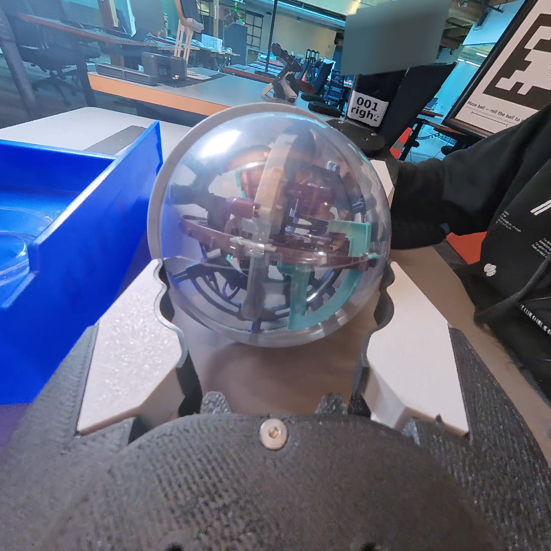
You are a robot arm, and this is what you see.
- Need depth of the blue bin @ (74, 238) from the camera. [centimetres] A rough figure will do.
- Roughly 13 centimetres from the viewpoint.
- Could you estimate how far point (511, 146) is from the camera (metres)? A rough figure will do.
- Its depth is about 0.31 metres.
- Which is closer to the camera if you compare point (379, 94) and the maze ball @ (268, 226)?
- Looks like the maze ball @ (268, 226).
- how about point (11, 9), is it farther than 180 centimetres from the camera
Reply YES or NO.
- YES.
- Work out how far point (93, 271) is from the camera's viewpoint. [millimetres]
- Its depth is about 156 millimetres.
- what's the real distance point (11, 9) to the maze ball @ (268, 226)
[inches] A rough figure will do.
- Straight line: 179 inches.
